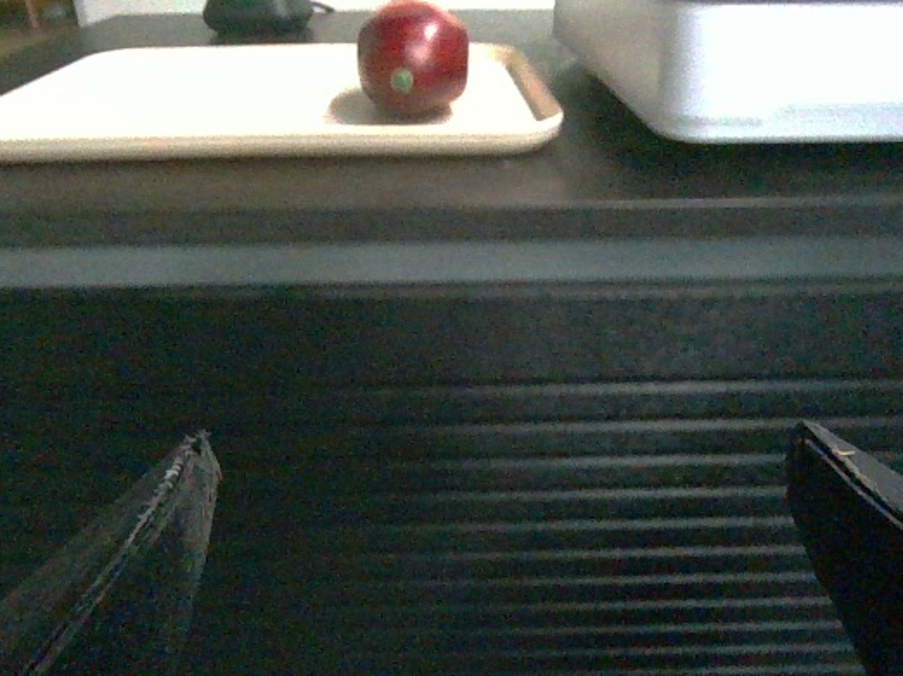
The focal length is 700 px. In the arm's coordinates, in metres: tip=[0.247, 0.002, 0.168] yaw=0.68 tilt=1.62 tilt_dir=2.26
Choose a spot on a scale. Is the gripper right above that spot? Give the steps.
Scale: at (765, 45)
Spot straight below the gripper: (485, 650)
Gap right in the image ≈ 0.121 m
Gap up in the image ≈ 0.217 m
Image right, in the arm's axes = (cos(yaw), sin(yaw)) = (cos(0.68), sin(0.68)) = (0.778, 0.629)
Image up, in the arm's axes = (-sin(yaw), cos(yaw)) = (-0.629, 0.778)
Move = gap right × image right + gap up × image up = 0.121 × (0.778, 0.629) + 0.217 × (-0.629, 0.778) = (-0.042, 0.245) m
Target = tip + move = (0.247, 0.002) + (-0.042, 0.245) = (0.205, 0.247) m
Length of the move = √((-0.042)² + 0.245²) = 0.249 m
Lined up (within 0.02 m)? 0.249 ≥ 0.02, so no
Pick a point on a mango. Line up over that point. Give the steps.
Mango: at (414, 59)
Spot straight below the gripper: (485, 650)
Gap right in the image ≈ -0.020 m
Gap up in the image ≈ 0.292 m
Image right, in the arm's axes = (cos(yaw), sin(yaw)) = (cos(0.68), sin(0.68)) = (0.778, 0.629)
Image up, in the arm's axes = (-sin(yaw), cos(yaw)) = (-0.629, 0.778)
Move = gap right × image right + gap up × image up = -0.020 × (0.778, 0.629) + 0.292 × (-0.629, 0.778) = (-0.199, 0.215) m
Target = tip + move = (0.247, 0.002) + (-0.199, 0.215) = (0.048, 0.217) m
Length of the move = √((-0.199)² + 0.215²) = 0.293 m
Lined up before moving (within 0.02 m)? 0.293 ≥ 0.02, so no
